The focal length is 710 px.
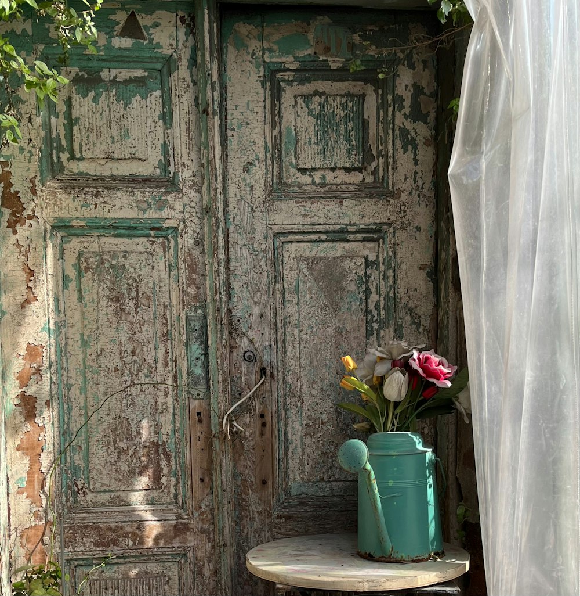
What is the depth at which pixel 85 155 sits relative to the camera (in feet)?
6.91

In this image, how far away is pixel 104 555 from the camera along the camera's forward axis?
83.0 inches

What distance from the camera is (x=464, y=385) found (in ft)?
6.31

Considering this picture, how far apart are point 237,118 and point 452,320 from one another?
892 millimetres

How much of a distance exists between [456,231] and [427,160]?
0.63 m

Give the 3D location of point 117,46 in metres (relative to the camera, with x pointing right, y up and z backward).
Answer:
(-0.51, 0.75, -2.11)

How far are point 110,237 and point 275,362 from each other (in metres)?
0.62

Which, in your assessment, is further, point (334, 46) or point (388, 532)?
point (334, 46)

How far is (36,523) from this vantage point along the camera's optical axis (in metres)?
2.09

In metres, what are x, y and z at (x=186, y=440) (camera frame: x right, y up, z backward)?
(-0.31, -0.43, -2.15)

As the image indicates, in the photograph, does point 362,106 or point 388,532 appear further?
point 362,106

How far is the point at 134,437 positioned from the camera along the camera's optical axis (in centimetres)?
213

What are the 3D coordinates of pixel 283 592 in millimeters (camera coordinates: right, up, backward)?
(-16, -773, -1867)

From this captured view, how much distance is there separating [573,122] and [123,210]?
1.30 m

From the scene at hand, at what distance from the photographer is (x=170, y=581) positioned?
214cm

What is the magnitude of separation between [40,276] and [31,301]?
76 millimetres

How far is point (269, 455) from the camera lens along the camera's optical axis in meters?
2.17

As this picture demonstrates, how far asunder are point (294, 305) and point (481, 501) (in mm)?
855

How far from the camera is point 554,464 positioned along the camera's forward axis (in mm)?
1351

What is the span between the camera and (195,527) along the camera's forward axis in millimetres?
2145
